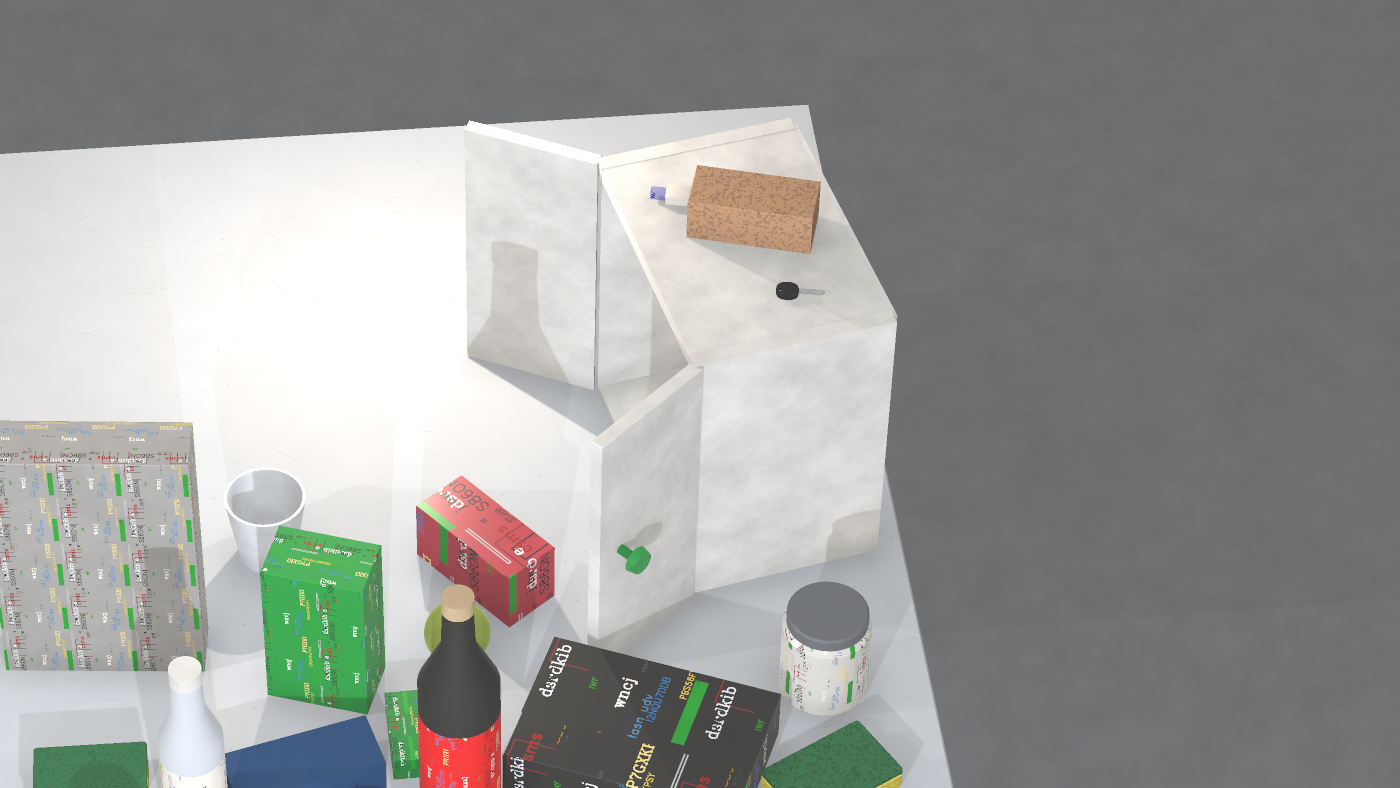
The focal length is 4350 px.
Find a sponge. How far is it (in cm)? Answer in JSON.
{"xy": [837, 763], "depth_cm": 410.7}
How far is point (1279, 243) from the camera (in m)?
5.904
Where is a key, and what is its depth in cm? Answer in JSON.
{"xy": [794, 291], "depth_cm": 412.6}
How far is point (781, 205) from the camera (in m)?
4.145
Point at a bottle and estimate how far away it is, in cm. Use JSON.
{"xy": [459, 704], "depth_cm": 392.3}
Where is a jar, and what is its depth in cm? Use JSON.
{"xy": [825, 648], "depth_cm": 410.8}
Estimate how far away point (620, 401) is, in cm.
444.4
